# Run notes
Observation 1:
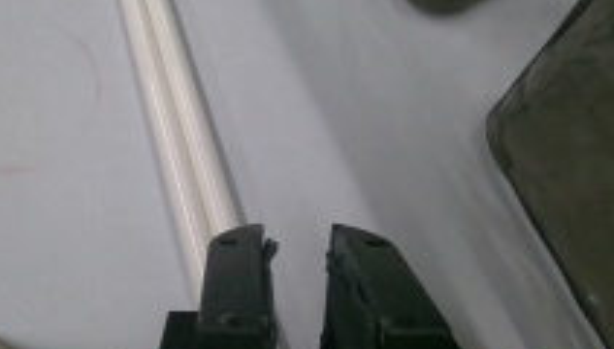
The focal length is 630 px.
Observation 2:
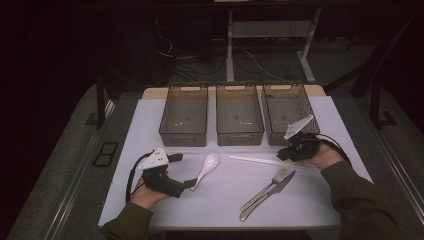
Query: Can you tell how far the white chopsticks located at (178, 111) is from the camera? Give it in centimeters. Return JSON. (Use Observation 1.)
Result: {"answer_cm": 14.4}
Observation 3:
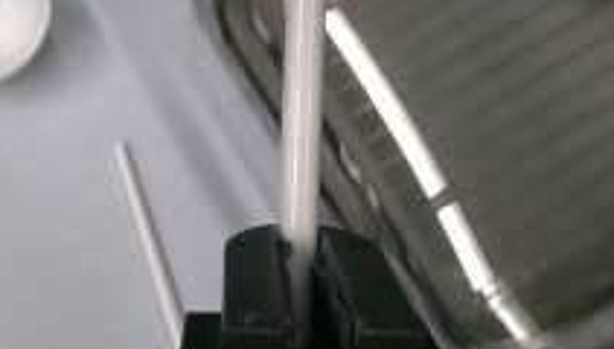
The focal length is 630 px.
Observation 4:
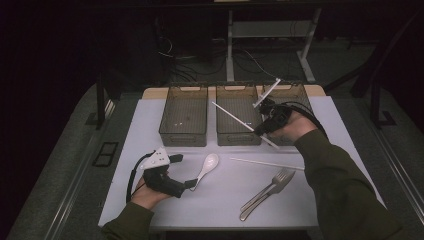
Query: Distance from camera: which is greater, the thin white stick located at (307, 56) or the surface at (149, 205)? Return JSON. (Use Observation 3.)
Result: {"answer": "surface at (149, 205)"}
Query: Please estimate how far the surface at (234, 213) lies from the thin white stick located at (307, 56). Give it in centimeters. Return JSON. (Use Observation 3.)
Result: {"answer_cm": 12.2}
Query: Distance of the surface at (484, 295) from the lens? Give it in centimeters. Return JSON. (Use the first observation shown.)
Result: {"answer_cm": 13.6}
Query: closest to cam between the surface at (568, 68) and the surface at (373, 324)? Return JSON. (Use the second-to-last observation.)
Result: {"answer": "surface at (373, 324)"}
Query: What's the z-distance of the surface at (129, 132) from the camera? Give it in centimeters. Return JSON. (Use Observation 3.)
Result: {"answer_cm": 22.3}
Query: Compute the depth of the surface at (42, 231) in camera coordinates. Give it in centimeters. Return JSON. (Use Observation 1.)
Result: {"answer_cm": 13.2}
